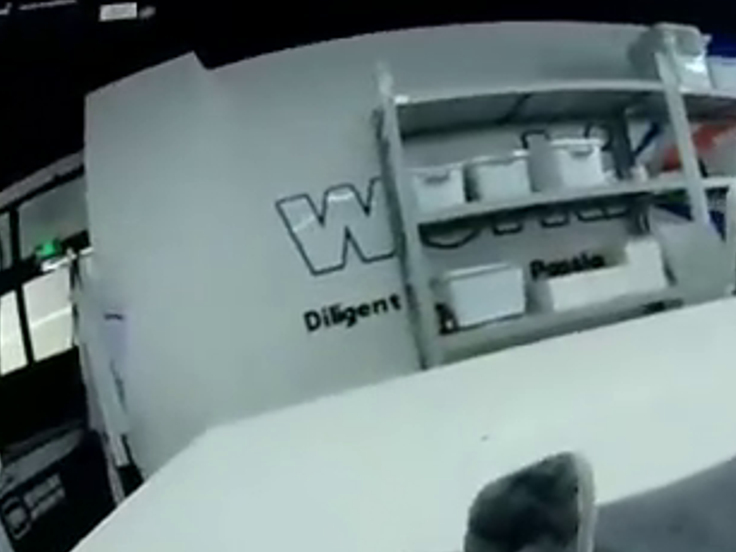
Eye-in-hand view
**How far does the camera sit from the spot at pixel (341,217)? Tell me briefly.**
That's 2.82 m.

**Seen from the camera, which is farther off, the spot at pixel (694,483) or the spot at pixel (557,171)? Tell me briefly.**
The spot at pixel (557,171) is more distant.

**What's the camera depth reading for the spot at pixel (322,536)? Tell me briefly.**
Maybe 0.35 m.

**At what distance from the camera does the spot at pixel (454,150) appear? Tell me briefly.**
Roughly 2.88 m from the viewpoint.

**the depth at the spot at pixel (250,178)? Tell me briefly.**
Approximately 2.80 m.

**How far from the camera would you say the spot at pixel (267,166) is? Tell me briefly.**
2.82 m, roughly.

